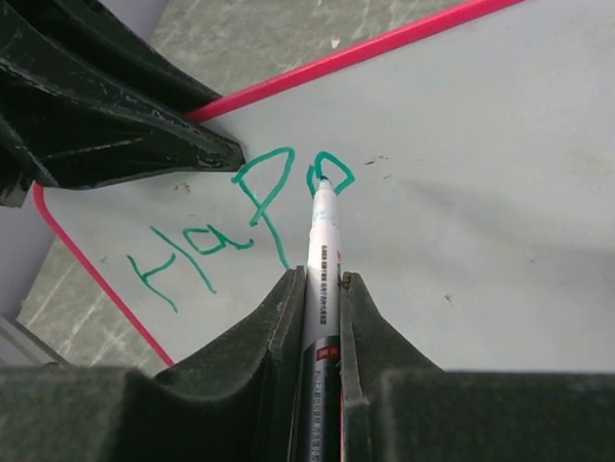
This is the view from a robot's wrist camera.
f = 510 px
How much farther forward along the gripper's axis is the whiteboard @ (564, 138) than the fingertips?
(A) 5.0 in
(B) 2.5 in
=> B
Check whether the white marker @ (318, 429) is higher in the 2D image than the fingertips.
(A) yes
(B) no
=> B
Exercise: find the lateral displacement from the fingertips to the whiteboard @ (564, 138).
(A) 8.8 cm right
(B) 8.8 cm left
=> A
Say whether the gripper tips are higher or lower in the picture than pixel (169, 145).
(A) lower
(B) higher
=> A
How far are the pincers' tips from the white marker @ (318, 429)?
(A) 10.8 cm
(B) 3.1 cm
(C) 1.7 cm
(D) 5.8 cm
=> D
